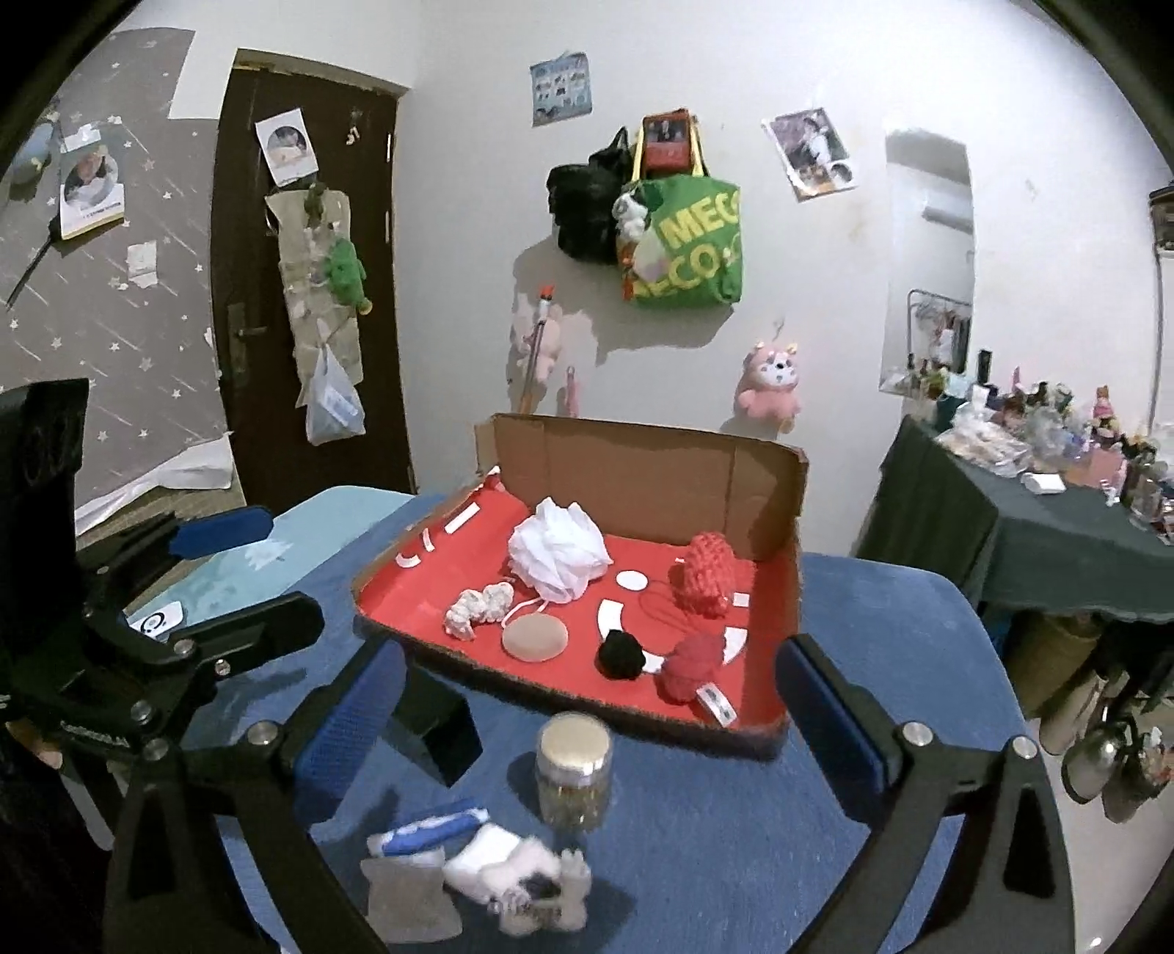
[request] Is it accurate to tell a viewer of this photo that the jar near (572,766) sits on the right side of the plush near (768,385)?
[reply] No.
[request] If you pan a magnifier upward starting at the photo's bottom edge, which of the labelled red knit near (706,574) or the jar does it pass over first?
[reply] The jar.
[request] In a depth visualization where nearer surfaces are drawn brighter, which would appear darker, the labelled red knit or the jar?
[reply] The labelled red knit.
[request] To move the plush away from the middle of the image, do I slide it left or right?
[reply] Right.
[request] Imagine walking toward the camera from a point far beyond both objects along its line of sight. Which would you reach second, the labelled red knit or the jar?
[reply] The jar.
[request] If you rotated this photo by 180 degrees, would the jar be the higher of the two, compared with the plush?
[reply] Yes.
